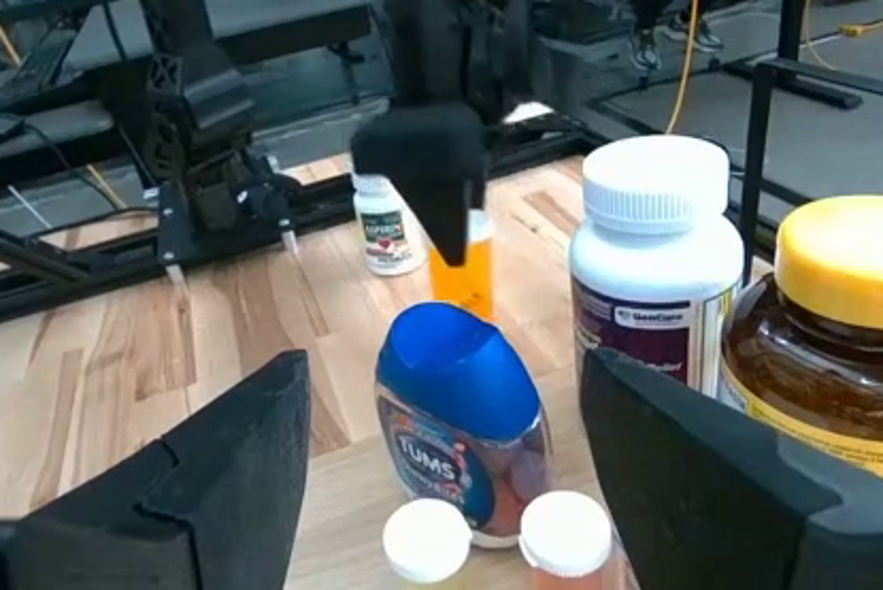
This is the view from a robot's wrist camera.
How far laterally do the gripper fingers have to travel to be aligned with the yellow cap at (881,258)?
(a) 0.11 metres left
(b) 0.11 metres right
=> (b)
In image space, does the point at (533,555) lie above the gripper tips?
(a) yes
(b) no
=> (b)
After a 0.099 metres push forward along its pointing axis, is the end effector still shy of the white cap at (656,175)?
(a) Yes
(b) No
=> (a)
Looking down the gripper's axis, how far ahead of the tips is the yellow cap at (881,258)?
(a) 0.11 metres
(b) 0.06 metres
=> (b)
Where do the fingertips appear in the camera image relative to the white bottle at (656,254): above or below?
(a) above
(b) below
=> (b)
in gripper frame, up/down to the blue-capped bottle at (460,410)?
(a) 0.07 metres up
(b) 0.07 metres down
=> (b)
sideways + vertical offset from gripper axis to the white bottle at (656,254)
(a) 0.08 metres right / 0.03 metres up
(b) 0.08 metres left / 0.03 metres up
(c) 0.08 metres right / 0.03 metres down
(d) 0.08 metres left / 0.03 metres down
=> (c)
